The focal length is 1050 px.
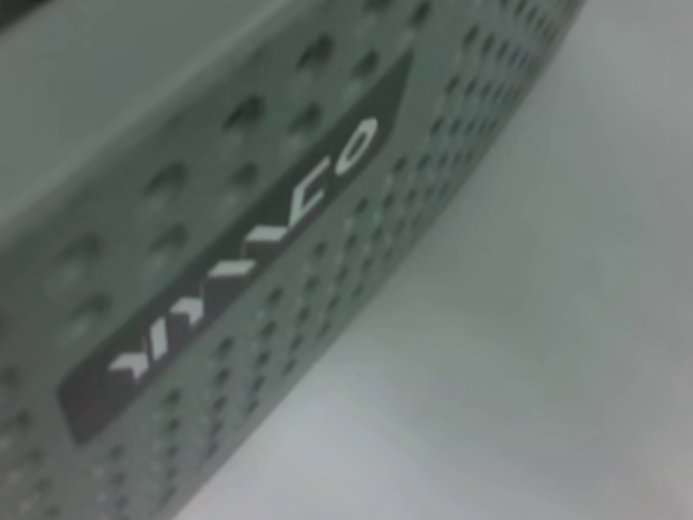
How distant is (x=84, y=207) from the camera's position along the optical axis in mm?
85

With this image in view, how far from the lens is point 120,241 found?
9.4cm

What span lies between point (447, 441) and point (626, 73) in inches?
4.71

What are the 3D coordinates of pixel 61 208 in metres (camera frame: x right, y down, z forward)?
(-0.022, -0.004, 0.082)

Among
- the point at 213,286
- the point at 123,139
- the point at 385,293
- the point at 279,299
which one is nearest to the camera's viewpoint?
the point at 123,139

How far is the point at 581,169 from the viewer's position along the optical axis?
0.884 feet

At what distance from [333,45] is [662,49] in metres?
0.211

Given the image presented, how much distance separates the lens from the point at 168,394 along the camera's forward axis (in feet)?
0.448

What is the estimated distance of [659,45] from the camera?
0.294 metres

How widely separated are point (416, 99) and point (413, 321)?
0.333ft

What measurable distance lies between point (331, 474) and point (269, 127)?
129mm

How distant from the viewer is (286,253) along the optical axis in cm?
13.9

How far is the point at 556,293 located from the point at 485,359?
0.085 feet

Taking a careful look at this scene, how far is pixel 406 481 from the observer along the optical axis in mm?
222

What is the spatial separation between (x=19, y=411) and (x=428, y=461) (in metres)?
0.137

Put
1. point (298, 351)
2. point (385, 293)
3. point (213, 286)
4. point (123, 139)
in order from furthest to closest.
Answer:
1. point (385, 293)
2. point (298, 351)
3. point (213, 286)
4. point (123, 139)

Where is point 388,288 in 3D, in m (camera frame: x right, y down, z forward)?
(0.010, 0.007, 0.244)

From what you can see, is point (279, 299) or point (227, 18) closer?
point (227, 18)

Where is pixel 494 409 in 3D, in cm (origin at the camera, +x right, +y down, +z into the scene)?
(3.2, 3.3, 23.3)

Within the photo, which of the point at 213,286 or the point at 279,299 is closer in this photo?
the point at 213,286

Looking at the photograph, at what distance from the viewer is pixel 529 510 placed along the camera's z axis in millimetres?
224

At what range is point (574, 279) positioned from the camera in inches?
9.97

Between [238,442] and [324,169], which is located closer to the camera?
[324,169]
